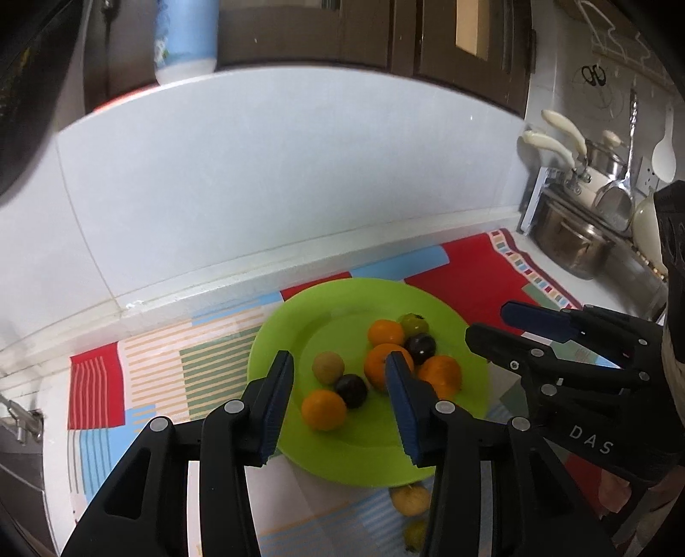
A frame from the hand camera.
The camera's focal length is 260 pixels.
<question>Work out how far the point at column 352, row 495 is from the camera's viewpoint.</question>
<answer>15.1cm</answer>
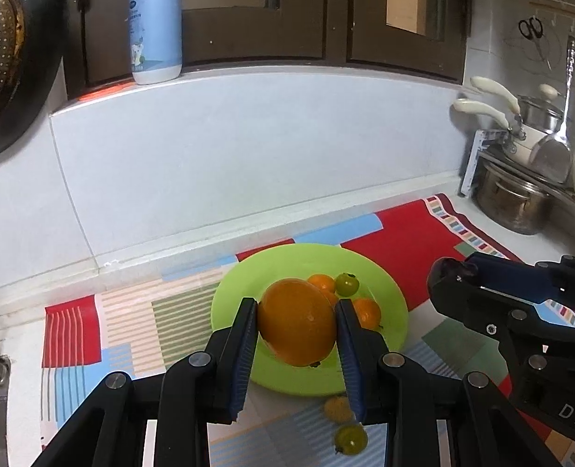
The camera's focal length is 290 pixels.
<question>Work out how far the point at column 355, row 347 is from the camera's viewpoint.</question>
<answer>8.6cm</answer>
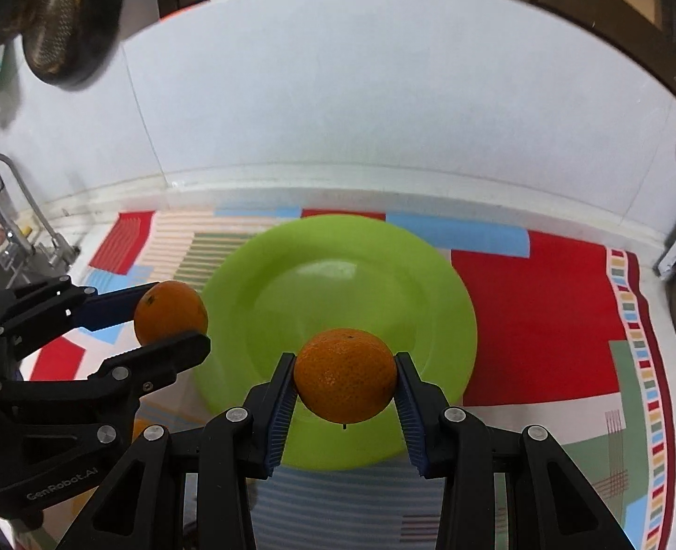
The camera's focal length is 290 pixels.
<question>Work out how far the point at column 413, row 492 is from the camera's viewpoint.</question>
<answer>13.9cm</answer>
